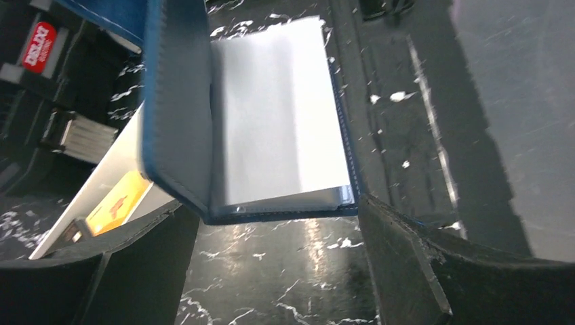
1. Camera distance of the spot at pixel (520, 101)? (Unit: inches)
From the viewpoint of this photo, the spot at pixel (520, 101) is 12.7 in away.
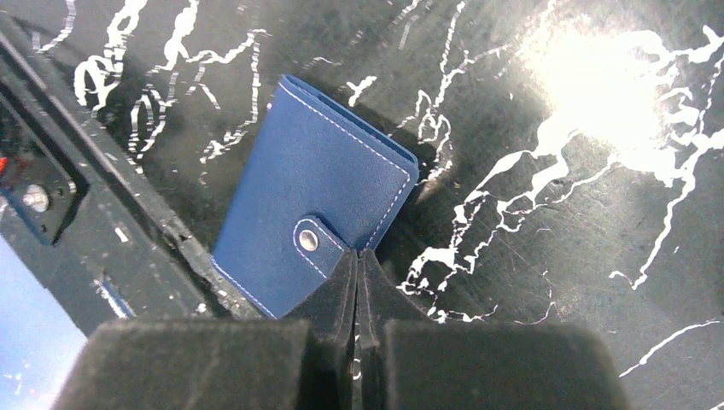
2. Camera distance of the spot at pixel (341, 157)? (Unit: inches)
From the viewpoint of this photo, the spot at pixel (341, 157) is 5.9 in away.
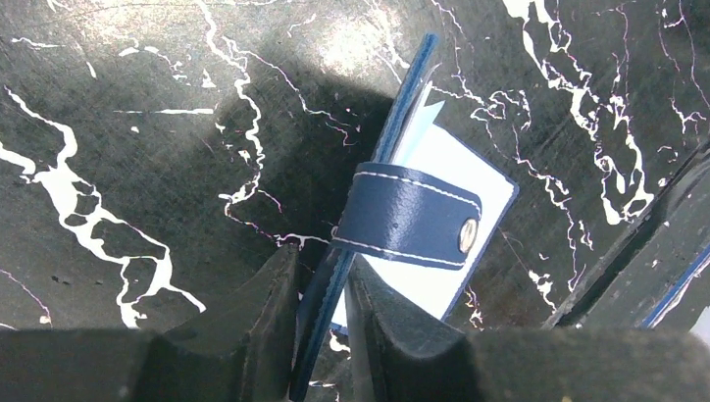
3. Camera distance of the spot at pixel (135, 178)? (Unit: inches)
From the viewpoint of this photo, the spot at pixel (135, 178) is 5.6 in away.
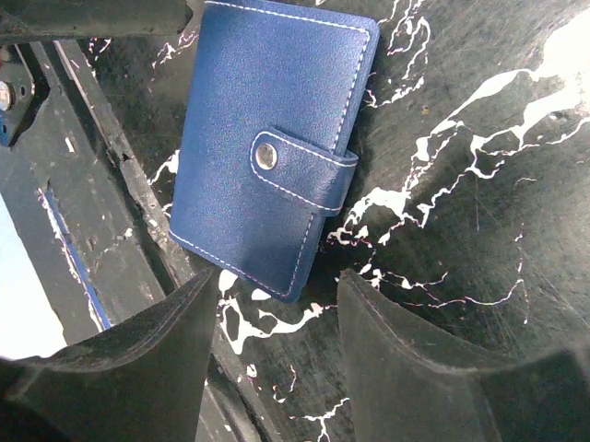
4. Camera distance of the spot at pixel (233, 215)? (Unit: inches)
From the viewpoint of this photo, the spot at pixel (233, 215) is 6.4 in away.
